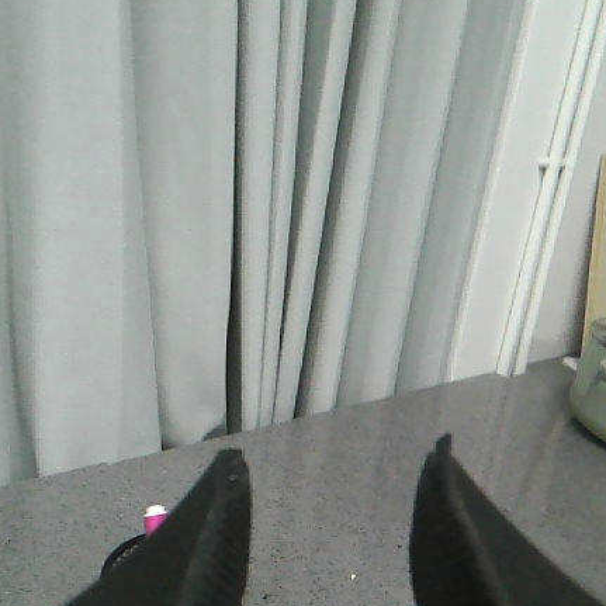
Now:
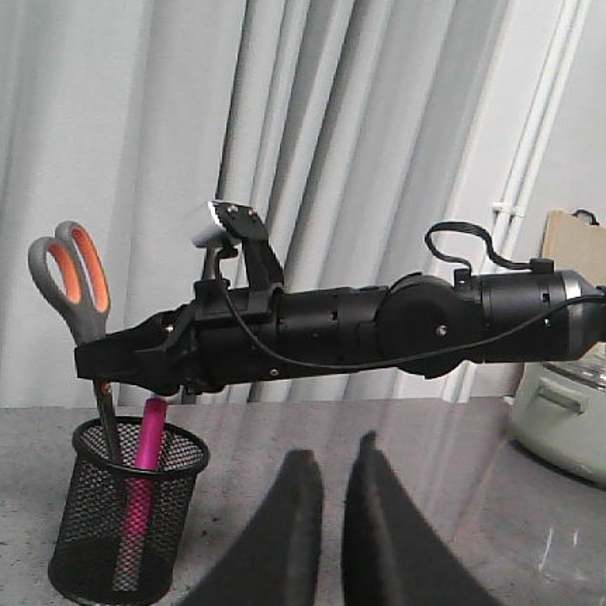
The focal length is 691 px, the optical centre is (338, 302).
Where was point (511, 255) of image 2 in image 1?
[562, 211]
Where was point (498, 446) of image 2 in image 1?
[559, 426]
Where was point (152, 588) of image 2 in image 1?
out of view
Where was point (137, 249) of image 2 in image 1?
[158, 289]
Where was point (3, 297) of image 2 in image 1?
[27, 369]
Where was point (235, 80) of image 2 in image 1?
[238, 95]
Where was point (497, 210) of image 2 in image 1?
[543, 166]
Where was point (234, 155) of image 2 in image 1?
[247, 175]
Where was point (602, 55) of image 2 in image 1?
out of view
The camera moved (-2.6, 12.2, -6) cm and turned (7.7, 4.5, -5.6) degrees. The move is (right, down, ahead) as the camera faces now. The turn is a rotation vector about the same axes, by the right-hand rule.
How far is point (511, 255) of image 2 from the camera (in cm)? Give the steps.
Match in image 1: (562, 211)
Lens distortion: small
Without the rotation = (562, 211) rotated by (-7.7, -4.5, 5.6) degrees = (505, 324)
Shift in y = 324 − 255 = 69 px
Pixels from centre = 324 − 302 = 22 px
Depth = (focal length × move down − pixels from centre × move ahead) / shift = (691 × 12.2 − 22 × (-6)) / 69 = (8430.2 − (-132)) / 69 = 8562.2 / 69 = 124.1 cm
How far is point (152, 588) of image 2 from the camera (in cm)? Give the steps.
Match in image 1: out of view, so can't triangulate
Estimated depth ≈ 45.0 cm
